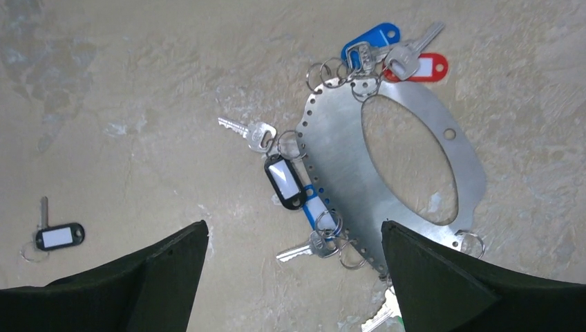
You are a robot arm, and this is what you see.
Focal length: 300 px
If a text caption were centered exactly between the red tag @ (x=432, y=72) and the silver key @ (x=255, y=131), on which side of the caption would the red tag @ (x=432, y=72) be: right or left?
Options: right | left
right

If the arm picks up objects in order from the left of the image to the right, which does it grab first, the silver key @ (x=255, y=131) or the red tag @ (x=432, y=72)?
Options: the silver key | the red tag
the silver key

